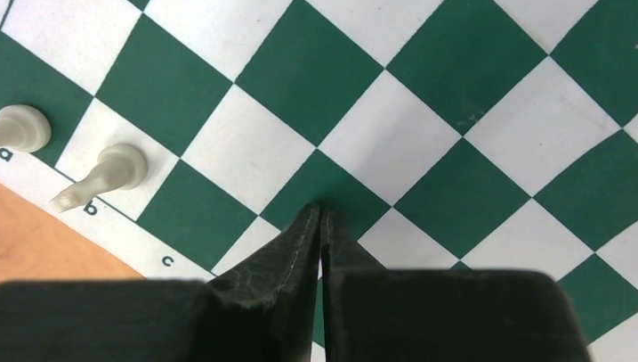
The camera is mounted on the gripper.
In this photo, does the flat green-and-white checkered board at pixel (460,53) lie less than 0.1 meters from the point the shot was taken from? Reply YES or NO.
NO
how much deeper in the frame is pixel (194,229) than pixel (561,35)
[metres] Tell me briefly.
Around 0.04 meters, I think.
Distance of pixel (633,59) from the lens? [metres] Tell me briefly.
Estimated at 0.12 meters.
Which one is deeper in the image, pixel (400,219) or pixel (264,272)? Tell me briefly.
The farther one is pixel (400,219).
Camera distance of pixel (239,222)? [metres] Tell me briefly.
It's roughly 0.16 meters from the lens.
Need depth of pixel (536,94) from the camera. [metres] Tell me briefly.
It's about 0.13 meters away.
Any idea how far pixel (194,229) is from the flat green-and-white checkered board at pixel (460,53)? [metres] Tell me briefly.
Roughly 0.12 meters.
